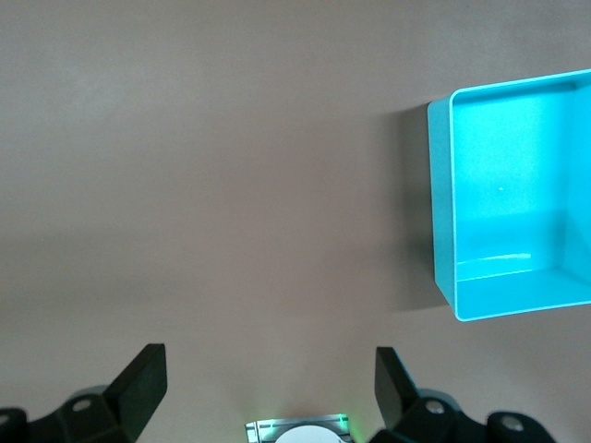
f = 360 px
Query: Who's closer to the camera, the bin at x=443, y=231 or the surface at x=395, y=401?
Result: surface at x=395, y=401
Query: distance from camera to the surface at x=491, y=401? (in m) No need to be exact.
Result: 0.69
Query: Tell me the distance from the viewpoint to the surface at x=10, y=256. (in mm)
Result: 584
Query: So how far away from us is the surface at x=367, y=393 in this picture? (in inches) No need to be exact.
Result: 27
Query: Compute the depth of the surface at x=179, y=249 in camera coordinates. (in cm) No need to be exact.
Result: 59
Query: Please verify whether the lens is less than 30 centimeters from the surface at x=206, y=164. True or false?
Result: False.
